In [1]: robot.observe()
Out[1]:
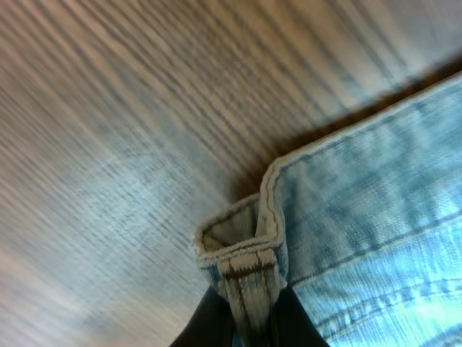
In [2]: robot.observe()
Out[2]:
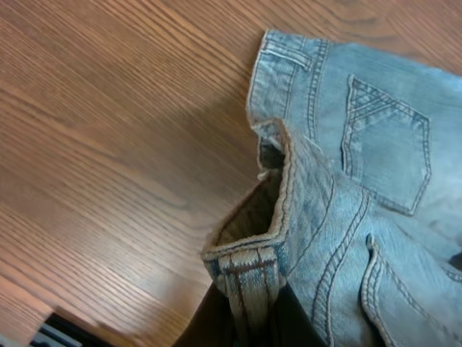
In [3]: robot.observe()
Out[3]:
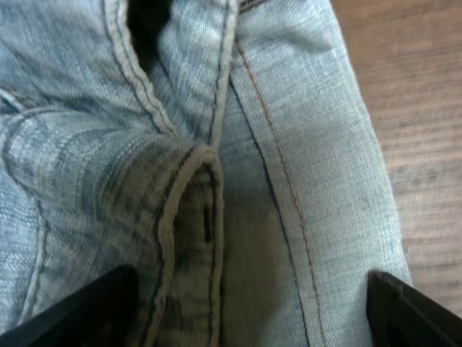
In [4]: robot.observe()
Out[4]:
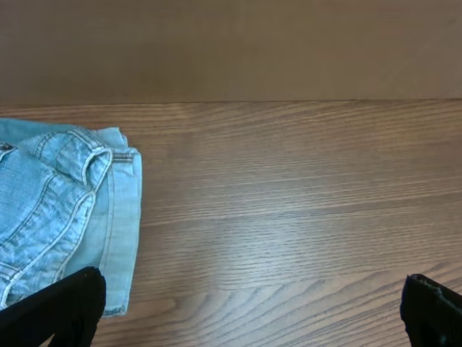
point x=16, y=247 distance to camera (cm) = 33.2
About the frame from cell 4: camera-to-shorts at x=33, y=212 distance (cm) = 34.3
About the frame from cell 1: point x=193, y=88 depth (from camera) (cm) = 10.2
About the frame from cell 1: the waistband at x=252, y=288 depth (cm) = 7.0
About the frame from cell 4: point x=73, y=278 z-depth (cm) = 8.6
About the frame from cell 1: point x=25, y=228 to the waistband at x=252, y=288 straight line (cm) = 10.4
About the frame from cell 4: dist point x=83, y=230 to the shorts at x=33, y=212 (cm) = 5.1
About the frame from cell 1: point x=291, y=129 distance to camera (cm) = 10.2
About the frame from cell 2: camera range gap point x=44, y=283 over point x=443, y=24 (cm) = 6.4
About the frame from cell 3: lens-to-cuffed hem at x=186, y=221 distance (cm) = 9.7
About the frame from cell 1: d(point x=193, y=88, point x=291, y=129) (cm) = 3.4
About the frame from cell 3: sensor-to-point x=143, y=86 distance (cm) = 10.1
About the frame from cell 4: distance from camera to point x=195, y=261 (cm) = 38.5
